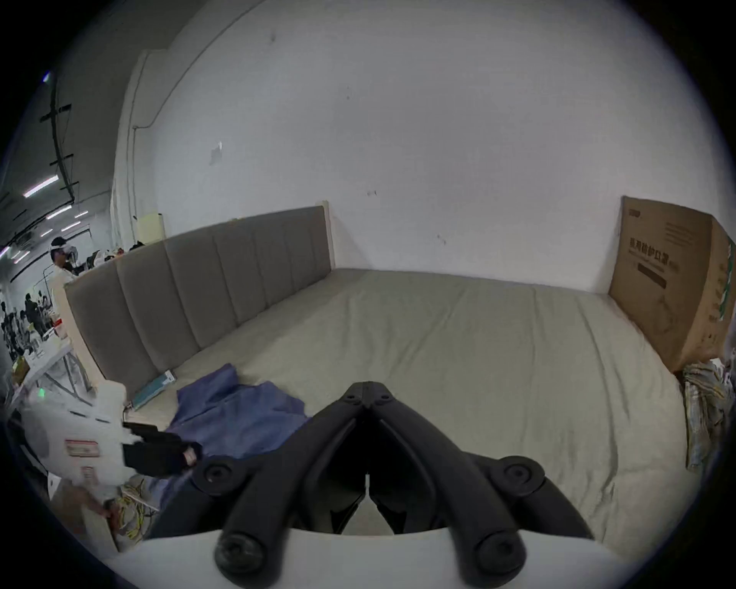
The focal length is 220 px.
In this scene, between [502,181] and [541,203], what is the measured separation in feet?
0.636

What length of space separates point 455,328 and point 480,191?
611 millimetres

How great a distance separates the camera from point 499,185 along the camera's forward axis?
72.5cm

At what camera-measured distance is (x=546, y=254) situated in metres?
0.740

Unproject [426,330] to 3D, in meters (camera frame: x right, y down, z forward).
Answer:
(0.160, 0.097, 0.575)

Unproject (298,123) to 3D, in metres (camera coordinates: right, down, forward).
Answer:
(-0.395, -0.978, 0.954)

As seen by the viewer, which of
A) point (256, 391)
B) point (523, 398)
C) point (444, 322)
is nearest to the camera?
point (523, 398)

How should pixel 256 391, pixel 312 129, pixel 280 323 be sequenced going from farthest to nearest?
1. pixel 312 129
2. pixel 280 323
3. pixel 256 391

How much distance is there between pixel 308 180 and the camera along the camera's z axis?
108.3 cm

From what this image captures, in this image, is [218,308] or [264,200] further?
[264,200]

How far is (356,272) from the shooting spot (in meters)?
1.108

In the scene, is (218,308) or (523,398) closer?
(523,398)

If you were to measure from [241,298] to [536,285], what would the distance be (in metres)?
1.199

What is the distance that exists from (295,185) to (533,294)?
132.2 centimetres

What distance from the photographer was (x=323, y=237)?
1.079m

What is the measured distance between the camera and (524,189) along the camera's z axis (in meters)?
0.684

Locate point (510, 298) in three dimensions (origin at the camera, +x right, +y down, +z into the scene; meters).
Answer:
(0.527, 0.014, 0.697)

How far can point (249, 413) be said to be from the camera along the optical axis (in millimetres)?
331

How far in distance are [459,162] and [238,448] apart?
44.41 inches

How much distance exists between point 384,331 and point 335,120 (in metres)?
1.054

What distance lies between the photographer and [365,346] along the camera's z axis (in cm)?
53.4

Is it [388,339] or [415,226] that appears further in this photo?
[415,226]

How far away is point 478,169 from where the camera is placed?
73.8 centimetres
